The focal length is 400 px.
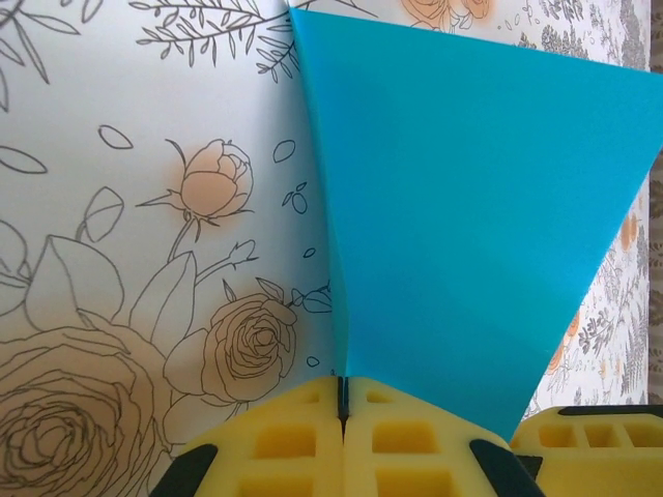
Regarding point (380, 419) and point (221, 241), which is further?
point (221, 241)

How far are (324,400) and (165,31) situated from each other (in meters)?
0.08

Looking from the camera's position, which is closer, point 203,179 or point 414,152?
point 203,179

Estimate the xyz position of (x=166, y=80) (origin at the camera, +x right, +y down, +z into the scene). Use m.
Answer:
(-0.034, -0.034, 0.082)

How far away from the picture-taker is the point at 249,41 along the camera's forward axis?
0.311 ft

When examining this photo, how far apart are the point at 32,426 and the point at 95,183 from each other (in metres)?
0.04

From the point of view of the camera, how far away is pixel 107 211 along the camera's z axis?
0.245 ft

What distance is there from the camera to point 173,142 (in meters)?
0.08

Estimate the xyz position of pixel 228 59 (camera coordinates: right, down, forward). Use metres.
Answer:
(-0.024, -0.043, 0.091)

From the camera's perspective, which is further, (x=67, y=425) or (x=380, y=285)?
(x=380, y=285)

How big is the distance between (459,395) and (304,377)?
0.05 meters

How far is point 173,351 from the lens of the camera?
8.4 cm

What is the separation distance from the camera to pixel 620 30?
360 millimetres

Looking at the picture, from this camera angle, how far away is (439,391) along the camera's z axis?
0.12m

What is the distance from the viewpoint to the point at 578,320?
0.29m

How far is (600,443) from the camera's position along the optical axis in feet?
0.40

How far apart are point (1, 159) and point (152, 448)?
60mm

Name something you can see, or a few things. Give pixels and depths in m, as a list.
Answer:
- paper plane (466, 207): 0.110 m
